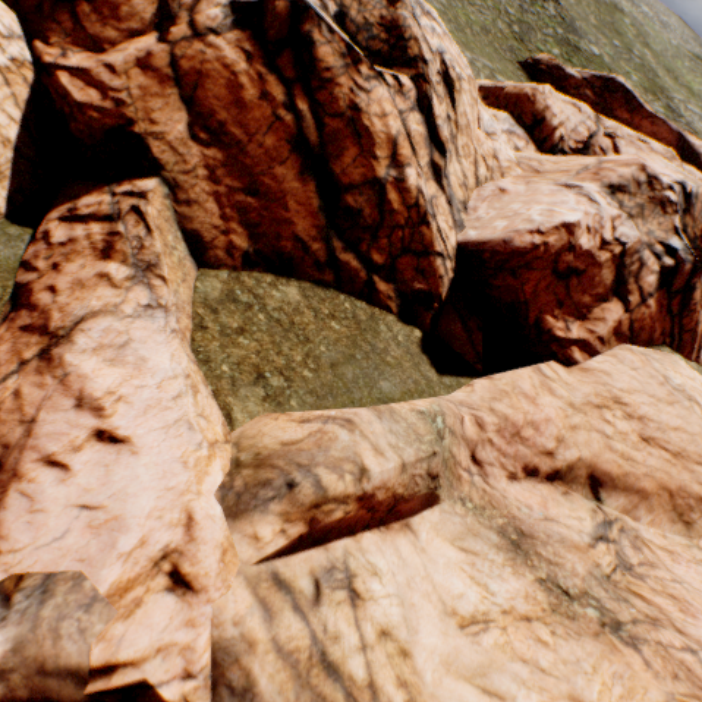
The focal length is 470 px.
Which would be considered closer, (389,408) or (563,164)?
(389,408)

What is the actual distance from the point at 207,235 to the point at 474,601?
1286 centimetres

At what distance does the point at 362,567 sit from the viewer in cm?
1039

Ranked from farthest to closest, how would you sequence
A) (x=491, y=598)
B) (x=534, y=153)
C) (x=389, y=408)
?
(x=534, y=153) → (x=389, y=408) → (x=491, y=598)

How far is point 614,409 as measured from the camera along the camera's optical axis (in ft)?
50.6

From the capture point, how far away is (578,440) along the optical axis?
14530mm

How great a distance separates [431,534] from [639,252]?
1431 cm

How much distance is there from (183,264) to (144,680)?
1080 cm

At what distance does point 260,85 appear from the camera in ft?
50.0

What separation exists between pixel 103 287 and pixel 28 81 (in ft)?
22.7

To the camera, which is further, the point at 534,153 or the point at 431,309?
the point at 534,153

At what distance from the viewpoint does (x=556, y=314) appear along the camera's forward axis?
17430 mm

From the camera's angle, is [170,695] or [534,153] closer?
[170,695]

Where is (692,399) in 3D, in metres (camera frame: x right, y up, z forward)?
(12.77, -1.81, 16.31)

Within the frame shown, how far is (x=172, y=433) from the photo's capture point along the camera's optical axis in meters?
10.6

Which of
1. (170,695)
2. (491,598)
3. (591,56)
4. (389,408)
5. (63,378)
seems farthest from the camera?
(591,56)

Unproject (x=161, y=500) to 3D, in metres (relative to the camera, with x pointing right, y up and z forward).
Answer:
(-3.60, -2.90, 9.34)

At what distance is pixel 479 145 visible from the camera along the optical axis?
70.8ft

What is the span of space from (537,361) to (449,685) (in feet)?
41.1

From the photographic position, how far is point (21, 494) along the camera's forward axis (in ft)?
30.4

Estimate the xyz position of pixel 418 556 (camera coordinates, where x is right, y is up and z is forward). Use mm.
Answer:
(1694, -5066, 11263)

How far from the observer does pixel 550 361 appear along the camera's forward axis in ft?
56.9

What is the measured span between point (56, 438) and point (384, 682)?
8.10 m
